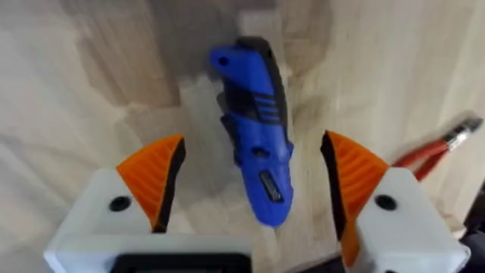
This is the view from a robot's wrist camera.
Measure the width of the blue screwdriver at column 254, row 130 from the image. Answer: 0.048 metres
